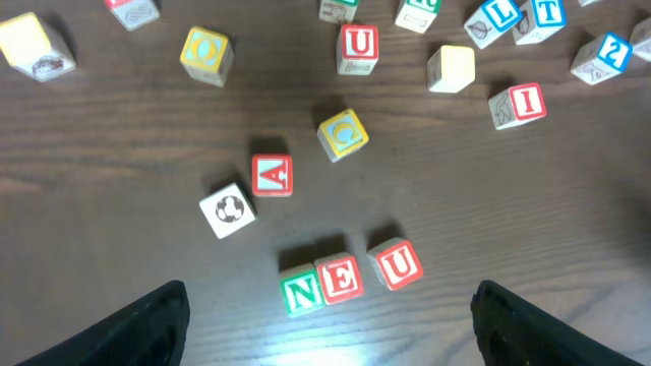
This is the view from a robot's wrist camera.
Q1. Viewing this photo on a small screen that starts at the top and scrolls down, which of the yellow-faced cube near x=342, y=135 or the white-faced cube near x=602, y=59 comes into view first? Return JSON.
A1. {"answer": "the white-faced cube"}

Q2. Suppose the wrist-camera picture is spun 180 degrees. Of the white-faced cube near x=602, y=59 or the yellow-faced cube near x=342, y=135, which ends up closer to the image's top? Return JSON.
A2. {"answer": "the yellow-faced cube"}

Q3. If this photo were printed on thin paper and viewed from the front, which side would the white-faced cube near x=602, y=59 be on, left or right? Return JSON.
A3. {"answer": "right"}

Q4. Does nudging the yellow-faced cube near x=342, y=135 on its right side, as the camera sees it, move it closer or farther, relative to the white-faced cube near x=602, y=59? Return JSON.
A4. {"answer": "farther"}

